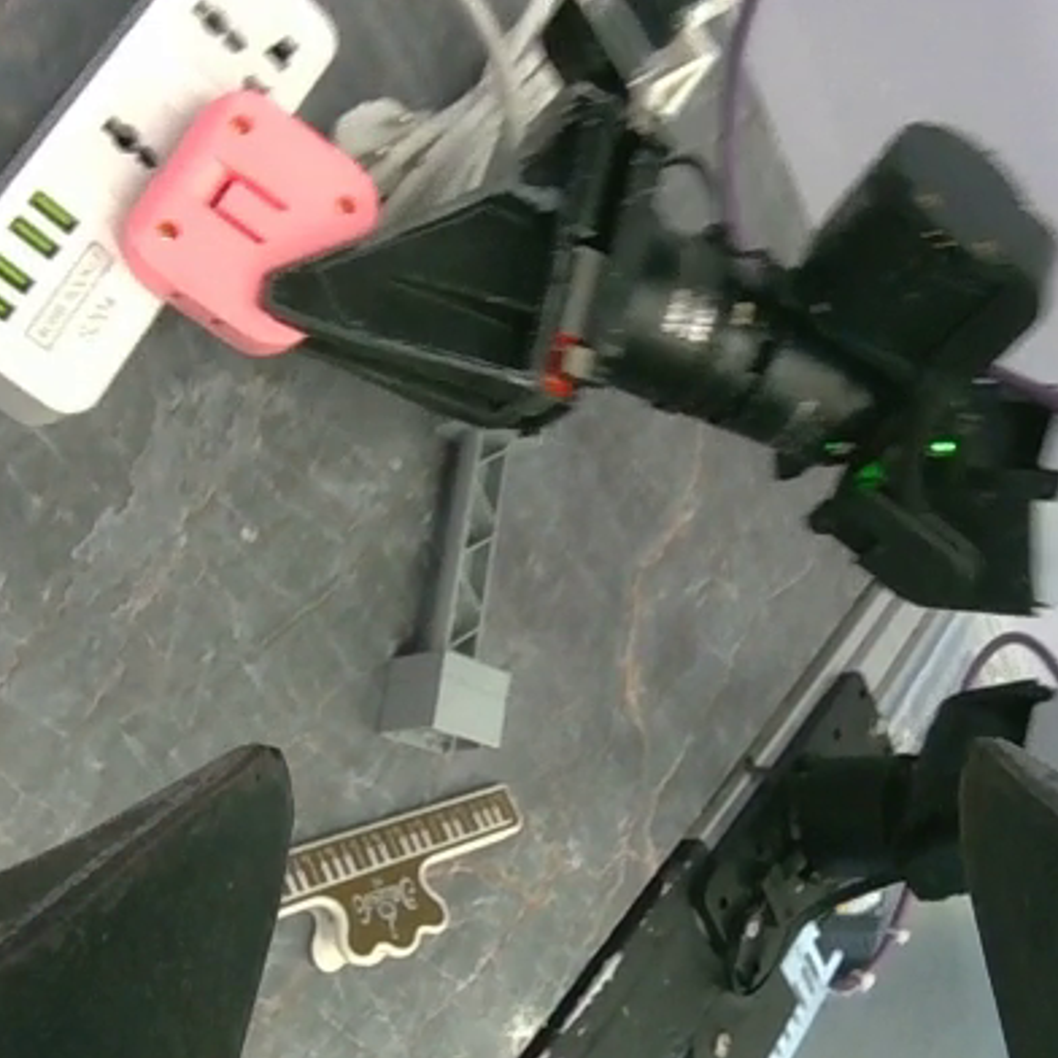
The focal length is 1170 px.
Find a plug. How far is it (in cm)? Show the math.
Position in the image: (260, 198)
Opposite edges: (189, 315), (312, 130)
Span in pixels = sqrt((312 - 189)^2 + (315 - 130)^2) = 222 px
Physical span ≈ 6.8 cm
Distance from the camera = focal length * physical span / span in pixels = 1170 * 6.8 / 222 = 35.8 cm
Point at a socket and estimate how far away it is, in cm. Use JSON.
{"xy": [31, 309], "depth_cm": 31.6}
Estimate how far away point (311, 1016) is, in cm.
38.8
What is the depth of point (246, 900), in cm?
13.2
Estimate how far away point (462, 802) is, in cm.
44.3
